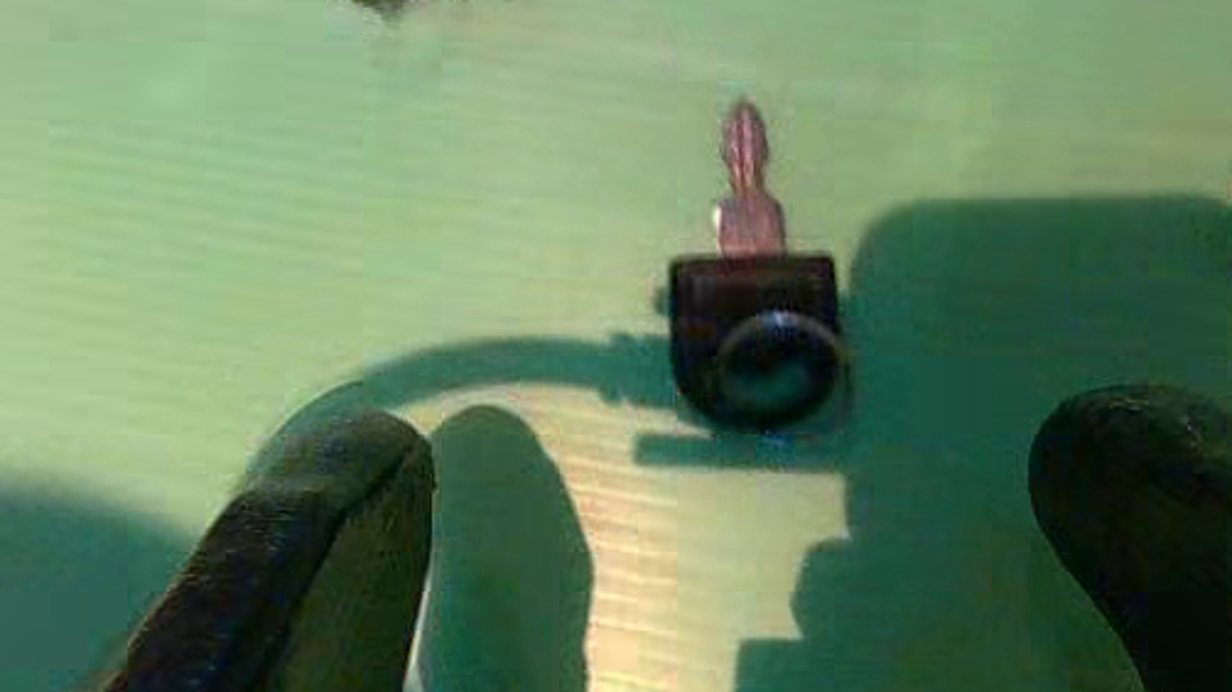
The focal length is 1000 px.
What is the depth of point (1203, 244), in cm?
11.8
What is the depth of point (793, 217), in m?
0.123
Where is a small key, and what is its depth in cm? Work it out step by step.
Location: (757, 307)
Edge pixels: (670, 275), (831, 258)
Apparent size = sqrt((831 - 670)**2 + (275 - 258)**2) = 162 px
Real size ~ 1.9 cm
Distance from the camera = focal length * real size / apparent size = 1000 * 1.9 / 162 = 11.7 cm
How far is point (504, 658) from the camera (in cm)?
11.5
